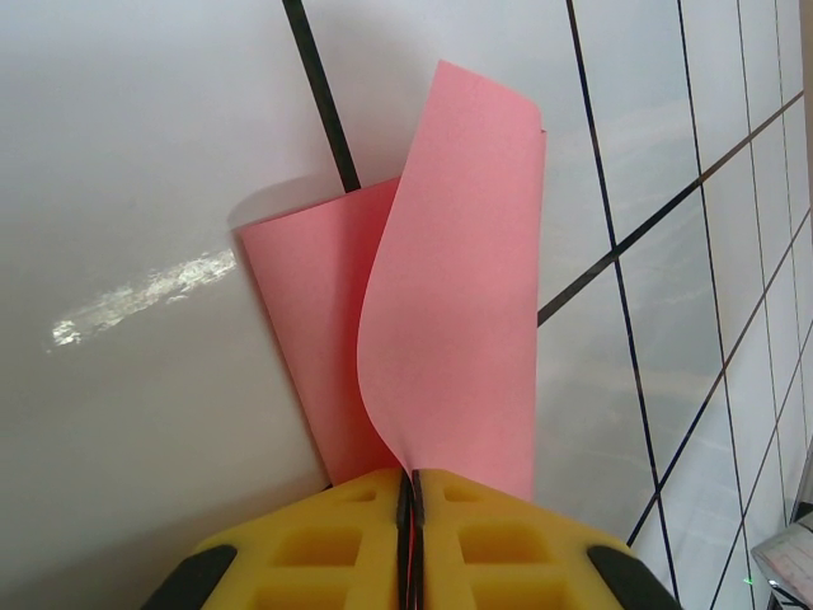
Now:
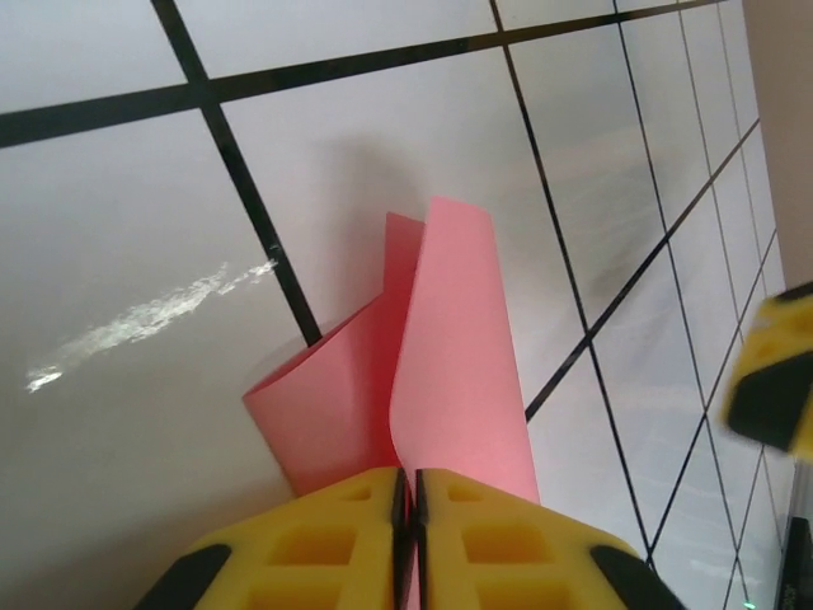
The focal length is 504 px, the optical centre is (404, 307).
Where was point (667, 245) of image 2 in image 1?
[700, 188]
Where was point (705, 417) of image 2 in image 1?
[723, 373]
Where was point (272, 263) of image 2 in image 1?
[304, 74]
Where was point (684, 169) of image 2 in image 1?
[723, 117]
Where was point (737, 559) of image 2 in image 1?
[742, 526]
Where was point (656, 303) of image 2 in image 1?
[684, 243]
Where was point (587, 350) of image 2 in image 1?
[612, 266]
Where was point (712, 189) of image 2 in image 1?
[749, 147]
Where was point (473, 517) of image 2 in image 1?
on the gripper
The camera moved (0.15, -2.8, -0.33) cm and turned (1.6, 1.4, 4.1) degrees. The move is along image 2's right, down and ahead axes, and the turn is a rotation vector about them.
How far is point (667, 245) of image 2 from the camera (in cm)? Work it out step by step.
Same point in image 1: (700, 188)
Lens distortion: small
Corrected for the turn = (700, 188) rotated by (-1.6, -1.4, -4.1) degrees = (673, 184)
Shift in y = 184 − 245 = -61 px
Pixels from centre = 184 − 307 = -123 px
Depth = (focal length × move down − pixels from centre × move ahead) ÷ shift = (504 × (-2.8) − (-123) × (-0.33)) ÷ (-61) = (-1411.2 − 40.59) ÷ (-61) = -1451.79 ÷ (-61) = 23.8 cm
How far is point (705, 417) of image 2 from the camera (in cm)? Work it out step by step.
Same point in image 1: (723, 373)
Lens distortion: small
Corrected for the turn = (723, 373) rotated by (-1.6, -1.4, -4.1) degrees = (711, 364)
Shift in y = 364 − 417 = -53 px
Pixels from centre = 364 − 307 = 57 px
Depth = (focal length × move down − pixels from centre × move ahead) ÷ shift = (504 × (-2.8) − 57 × (-0.33)) ÷ (-53) = (-1411.2 − (-18.81)) ÷ (-53) = -1392.39 ÷ (-53) = 26.3 cm
